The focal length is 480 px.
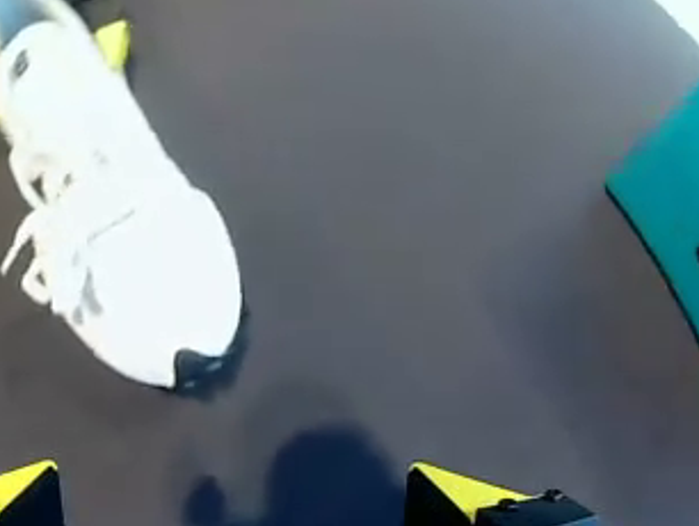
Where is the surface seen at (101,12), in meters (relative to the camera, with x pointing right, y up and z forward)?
(-0.178, 0.200, 0.301)

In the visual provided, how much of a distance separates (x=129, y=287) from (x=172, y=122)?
0.15m

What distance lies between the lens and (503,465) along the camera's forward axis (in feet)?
0.87

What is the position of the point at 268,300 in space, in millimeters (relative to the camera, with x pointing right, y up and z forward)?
(-48, -22, 281)

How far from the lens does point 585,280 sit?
12.15 inches

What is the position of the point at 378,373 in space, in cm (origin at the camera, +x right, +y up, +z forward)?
(1.8, -6.3, 27.4)

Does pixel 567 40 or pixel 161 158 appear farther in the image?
pixel 567 40

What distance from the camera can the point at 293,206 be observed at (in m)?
0.30

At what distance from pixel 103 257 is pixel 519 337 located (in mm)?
245

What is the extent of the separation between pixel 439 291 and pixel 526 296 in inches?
2.40

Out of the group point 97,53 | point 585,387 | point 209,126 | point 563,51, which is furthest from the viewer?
point 563,51

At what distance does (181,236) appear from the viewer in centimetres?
22.4

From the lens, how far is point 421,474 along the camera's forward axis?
0.367 ft

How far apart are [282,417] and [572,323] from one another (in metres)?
0.20

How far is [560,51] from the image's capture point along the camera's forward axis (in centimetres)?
38.0

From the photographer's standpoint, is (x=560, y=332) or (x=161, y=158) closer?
(x=161, y=158)

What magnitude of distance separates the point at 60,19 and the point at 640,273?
1.429ft

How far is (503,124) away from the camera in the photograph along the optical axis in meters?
0.34

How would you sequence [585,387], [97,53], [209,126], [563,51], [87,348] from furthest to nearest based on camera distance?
[563,51]
[209,126]
[585,387]
[87,348]
[97,53]

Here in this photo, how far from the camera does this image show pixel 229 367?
0.27 m

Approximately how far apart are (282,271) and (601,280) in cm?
22.4

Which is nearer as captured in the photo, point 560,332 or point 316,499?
point 316,499

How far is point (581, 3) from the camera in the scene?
41.3 cm
